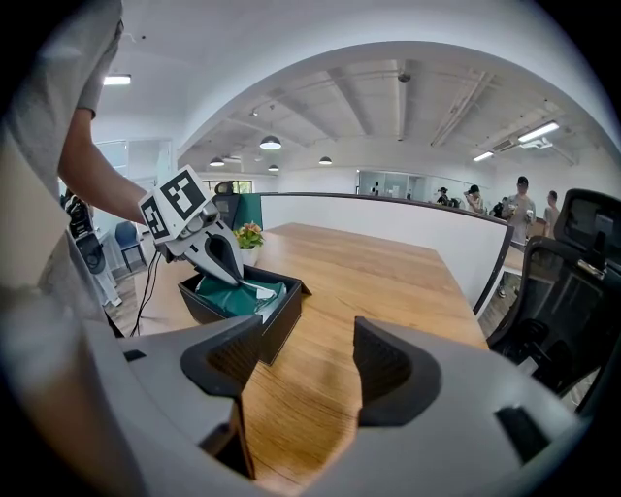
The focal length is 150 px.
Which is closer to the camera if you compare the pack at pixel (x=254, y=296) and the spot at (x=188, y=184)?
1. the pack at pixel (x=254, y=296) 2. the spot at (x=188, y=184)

2. the spot at (x=188, y=184)

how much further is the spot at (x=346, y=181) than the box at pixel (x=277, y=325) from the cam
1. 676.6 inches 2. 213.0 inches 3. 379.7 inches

2. 213.0 inches

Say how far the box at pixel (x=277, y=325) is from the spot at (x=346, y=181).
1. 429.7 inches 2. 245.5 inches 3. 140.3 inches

2. 245.5 inches

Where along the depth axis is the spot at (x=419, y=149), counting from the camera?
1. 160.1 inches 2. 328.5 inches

1. 160.1 inches

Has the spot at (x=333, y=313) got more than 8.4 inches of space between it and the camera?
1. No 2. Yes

2. Yes

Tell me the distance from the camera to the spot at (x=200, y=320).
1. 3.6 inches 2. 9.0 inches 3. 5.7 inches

2. 9.0 inches

